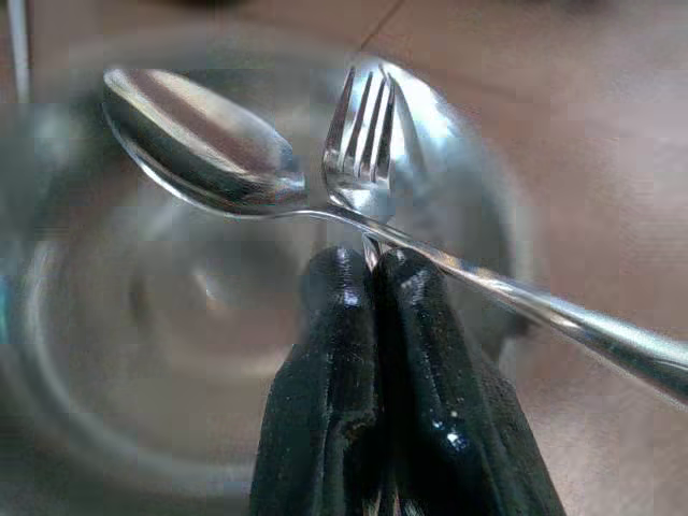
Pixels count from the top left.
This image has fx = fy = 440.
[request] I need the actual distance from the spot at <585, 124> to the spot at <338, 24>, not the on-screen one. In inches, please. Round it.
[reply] approximately 6 in
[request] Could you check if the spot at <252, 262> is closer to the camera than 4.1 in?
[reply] nope
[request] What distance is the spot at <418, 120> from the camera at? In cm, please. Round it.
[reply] approximately 19 cm
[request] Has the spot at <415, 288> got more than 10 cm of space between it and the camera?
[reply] nope
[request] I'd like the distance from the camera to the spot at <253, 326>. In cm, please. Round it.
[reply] approximately 14 cm
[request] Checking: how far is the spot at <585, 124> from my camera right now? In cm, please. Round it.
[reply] approximately 21 cm
